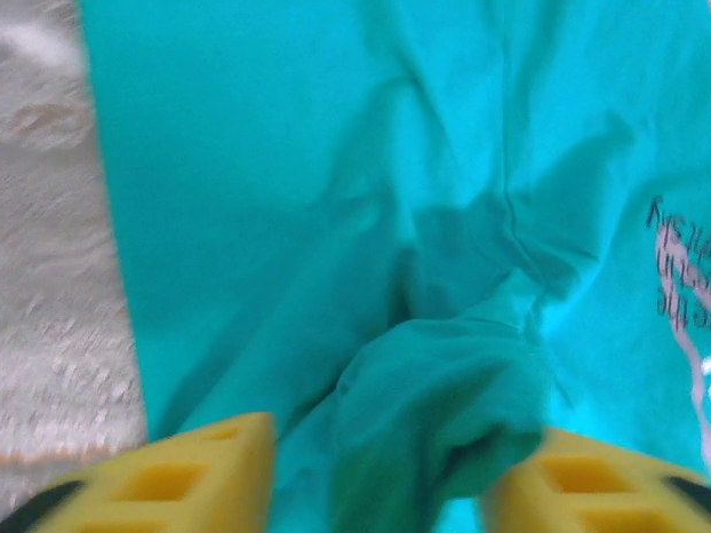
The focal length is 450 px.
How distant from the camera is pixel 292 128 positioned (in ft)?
0.595

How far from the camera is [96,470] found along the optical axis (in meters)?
0.068

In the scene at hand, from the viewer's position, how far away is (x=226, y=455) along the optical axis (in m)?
0.071

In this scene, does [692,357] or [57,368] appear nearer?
[57,368]

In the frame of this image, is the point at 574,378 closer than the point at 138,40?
No

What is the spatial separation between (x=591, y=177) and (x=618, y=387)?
106 mm

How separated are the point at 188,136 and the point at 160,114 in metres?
0.012

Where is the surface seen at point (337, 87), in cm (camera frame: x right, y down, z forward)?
(-0.8, -7.6, 19.0)

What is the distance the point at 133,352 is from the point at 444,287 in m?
0.123

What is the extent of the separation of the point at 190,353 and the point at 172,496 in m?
0.094

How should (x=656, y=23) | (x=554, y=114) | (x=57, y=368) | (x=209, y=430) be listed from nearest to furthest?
(x=209, y=430)
(x=57, y=368)
(x=554, y=114)
(x=656, y=23)

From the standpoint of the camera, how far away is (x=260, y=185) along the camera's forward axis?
17.5cm

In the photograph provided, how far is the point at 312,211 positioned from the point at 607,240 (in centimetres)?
15.2

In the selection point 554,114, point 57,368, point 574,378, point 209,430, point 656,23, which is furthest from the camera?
point 656,23

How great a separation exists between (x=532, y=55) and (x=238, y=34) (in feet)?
0.482

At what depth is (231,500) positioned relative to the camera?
0.224ft

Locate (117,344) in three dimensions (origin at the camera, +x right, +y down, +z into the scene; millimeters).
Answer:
(-82, 27, 154)

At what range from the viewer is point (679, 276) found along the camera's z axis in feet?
0.798

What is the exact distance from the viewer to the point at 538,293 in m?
0.202

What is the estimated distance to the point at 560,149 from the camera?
23.0cm

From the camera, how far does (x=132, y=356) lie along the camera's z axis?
0.156m

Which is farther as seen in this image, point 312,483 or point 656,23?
point 656,23

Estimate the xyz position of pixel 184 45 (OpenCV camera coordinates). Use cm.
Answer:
(-6.5, -8.4, 16.9)
